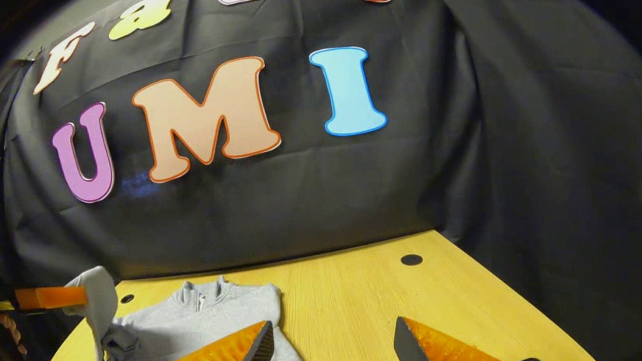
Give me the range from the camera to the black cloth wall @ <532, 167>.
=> 66.3 centimeters
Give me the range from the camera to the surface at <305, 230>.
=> 67.5 centimeters
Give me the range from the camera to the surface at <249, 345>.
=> 9.9 centimeters
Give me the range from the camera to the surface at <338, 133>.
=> 68.8 centimeters
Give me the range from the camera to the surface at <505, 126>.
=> 75.9 centimeters
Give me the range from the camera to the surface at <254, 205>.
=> 65.3 centimeters
